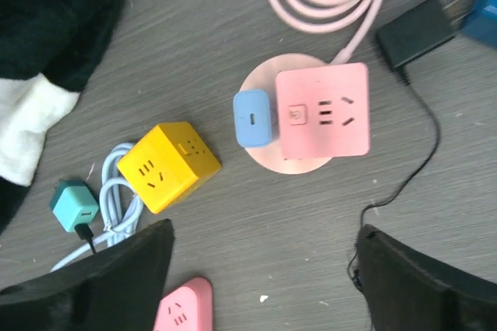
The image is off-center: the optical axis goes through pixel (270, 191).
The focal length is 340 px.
What translation vector, in centimetres, points from the camera to the light blue plug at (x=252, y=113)? Axes: x right, y down, z forward.
(-1.3, -5.7, 24.9)

